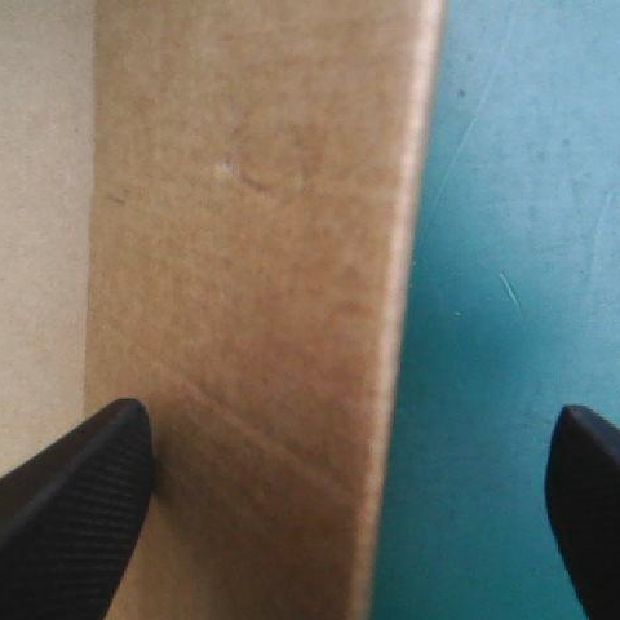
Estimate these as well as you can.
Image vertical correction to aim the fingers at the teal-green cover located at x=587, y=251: Up
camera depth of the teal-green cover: 7 inches
